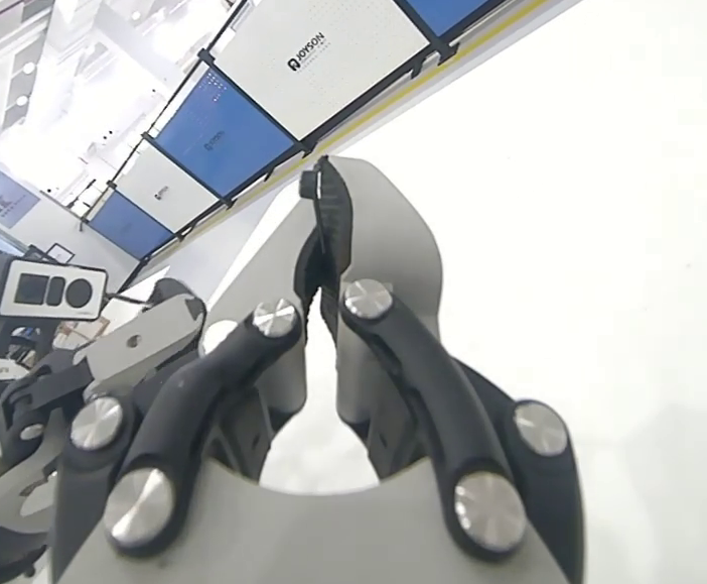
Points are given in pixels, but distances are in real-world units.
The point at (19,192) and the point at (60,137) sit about 1.77 meters from each other.
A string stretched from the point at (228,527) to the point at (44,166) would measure 5.98 meters.
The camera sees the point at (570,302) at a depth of 0.26 meters.
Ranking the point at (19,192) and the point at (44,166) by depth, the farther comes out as the point at (44,166).
